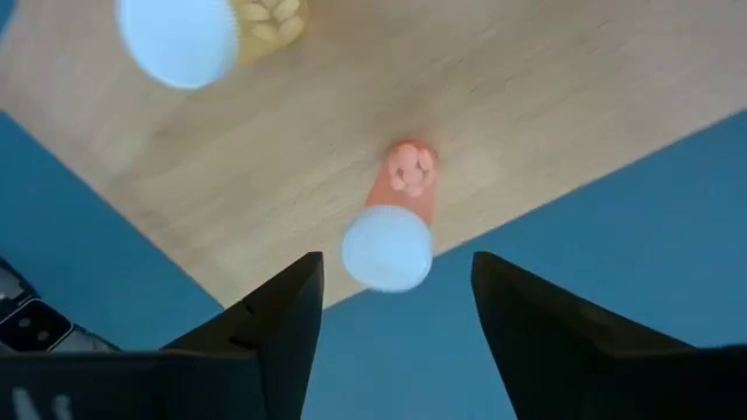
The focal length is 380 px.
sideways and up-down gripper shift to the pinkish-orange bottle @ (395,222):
0.4 centimeters left, then 1.5 centimeters up
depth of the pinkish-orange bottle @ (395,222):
10.5 centimeters
